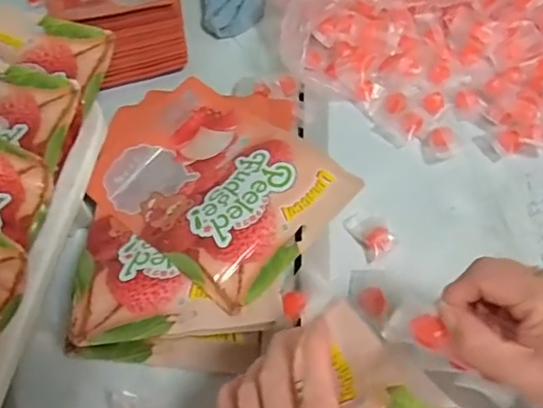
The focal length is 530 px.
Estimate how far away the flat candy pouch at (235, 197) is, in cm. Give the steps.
Edge pixels: (135, 105), (302, 253)
True span ≈ 19.7 cm
Span in the image = √((302 - 135)² + (253 - 105)²) = 223 px
Distance from the camera = focal length × true span / span in the image = 530 × 19.7 / 223 = 46.8 cm
